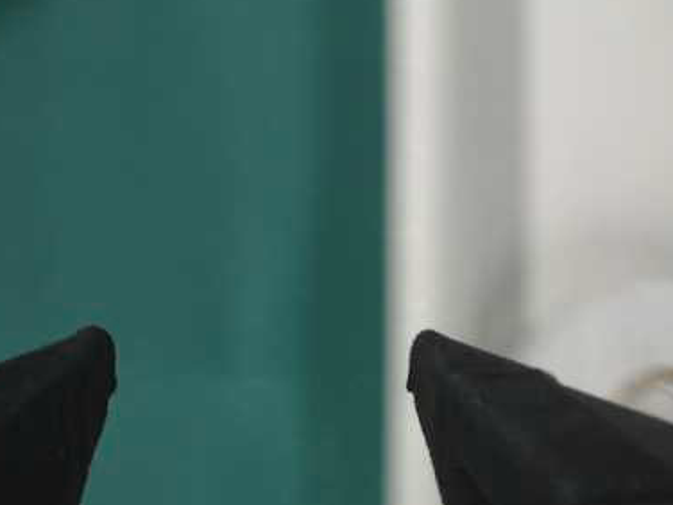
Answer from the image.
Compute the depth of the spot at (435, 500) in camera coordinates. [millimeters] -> 263
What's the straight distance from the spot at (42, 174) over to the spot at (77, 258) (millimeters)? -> 21
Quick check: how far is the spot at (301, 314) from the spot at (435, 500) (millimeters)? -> 52
